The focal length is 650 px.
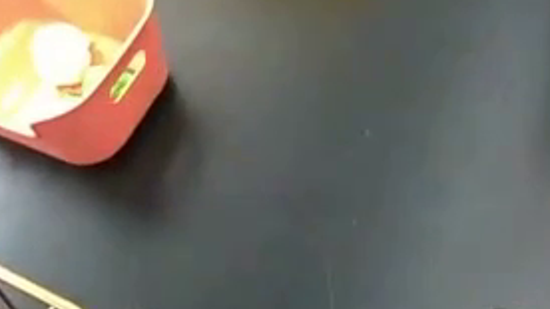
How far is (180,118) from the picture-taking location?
379mm

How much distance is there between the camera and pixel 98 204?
14.02 inches

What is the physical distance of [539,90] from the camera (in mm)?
344

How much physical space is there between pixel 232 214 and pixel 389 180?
83 mm

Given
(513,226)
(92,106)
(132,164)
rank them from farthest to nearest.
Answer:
(132,164), (92,106), (513,226)

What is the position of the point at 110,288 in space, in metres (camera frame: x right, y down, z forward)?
(-0.085, 0.069, 0.325)

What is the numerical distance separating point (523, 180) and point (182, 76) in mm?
203

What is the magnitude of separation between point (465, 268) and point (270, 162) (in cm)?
11.6

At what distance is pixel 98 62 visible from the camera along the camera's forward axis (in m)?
0.403

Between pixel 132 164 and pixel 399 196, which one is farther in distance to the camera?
pixel 132 164

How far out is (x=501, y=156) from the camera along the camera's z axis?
32.6cm

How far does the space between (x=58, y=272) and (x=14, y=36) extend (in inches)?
7.01

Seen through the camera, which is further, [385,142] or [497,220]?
[385,142]

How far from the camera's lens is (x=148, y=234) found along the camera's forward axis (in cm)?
33.9

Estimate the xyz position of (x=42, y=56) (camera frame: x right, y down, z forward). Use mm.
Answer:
(-139, -58, 392)

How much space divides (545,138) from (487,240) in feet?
0.211

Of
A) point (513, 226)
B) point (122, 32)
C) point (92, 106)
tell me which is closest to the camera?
point (513, 226)

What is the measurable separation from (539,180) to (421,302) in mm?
85

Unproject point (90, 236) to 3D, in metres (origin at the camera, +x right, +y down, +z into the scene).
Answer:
(-0.100, 0.045, 0.345)

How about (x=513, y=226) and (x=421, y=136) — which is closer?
(x=513, y=226)

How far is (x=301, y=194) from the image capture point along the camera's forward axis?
336 mm

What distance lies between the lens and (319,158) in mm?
345

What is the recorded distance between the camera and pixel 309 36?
395 mm
